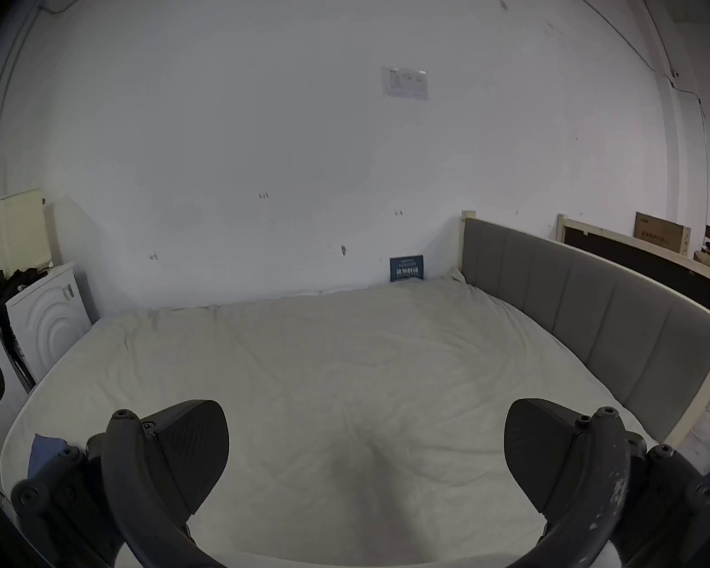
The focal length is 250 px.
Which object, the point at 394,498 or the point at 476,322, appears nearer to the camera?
the point at 394,498

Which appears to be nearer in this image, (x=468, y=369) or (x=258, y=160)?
(x=468, y=369)

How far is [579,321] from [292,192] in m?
1.157

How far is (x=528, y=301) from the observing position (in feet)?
2.363

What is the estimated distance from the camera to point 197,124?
85.6 centimetres

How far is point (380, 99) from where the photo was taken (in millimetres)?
950

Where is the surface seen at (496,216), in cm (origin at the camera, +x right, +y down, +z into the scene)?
(78.2, -37.2, 123.5)

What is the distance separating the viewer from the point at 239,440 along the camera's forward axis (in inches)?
17.40

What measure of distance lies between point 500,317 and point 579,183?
4.700 ft

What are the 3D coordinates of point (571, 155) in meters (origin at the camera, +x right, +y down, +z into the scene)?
(1.461, -0.877, 1.149)

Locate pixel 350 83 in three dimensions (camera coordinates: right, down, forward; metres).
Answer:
(-0.033, -0.893, 0.902)

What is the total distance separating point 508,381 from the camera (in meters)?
0.526

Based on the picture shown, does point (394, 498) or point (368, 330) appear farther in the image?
point (368, 330)

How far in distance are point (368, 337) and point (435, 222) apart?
72.4cm

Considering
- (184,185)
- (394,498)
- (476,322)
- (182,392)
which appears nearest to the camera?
(394,498)

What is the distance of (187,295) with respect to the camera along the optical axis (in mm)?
1126

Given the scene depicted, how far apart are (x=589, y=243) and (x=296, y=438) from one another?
1.812 metres

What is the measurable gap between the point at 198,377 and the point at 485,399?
76.2 centimetres

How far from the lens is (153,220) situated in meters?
0.969

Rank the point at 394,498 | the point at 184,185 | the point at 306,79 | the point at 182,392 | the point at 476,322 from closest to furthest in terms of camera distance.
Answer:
the point at 394,498 → the point at 182,392 → the point at 476,322 → the point at 306,79 → the point at 184,185

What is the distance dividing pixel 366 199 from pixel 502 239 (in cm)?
61.4

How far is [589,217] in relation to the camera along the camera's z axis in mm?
1339

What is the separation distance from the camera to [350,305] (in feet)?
3.338
